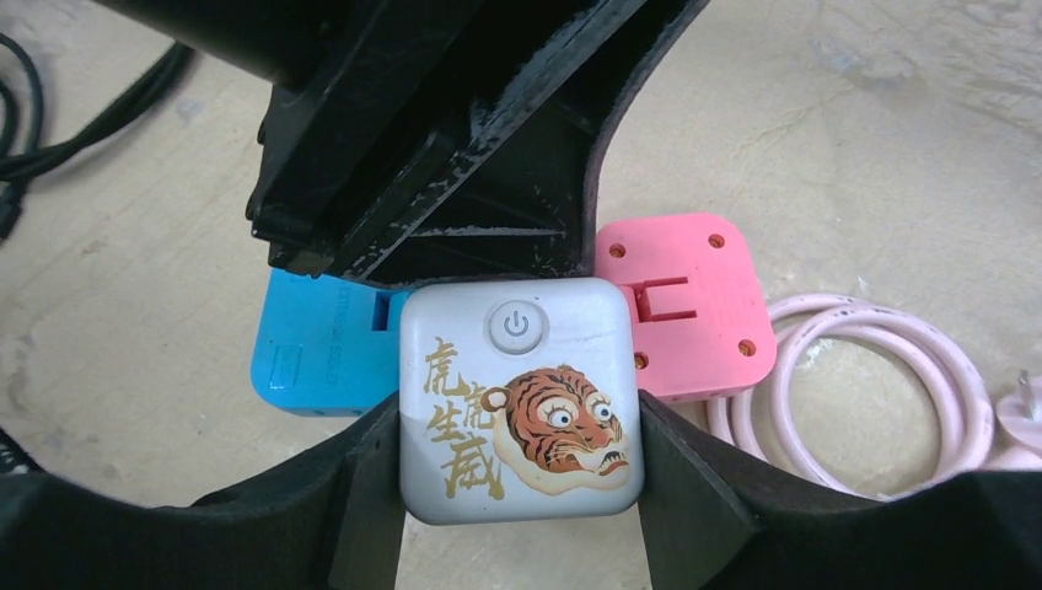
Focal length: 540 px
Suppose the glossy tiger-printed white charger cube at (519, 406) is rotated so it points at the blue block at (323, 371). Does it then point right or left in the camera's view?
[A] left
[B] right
[A] left
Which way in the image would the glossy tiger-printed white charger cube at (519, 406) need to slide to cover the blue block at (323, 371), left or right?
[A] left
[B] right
[A] left
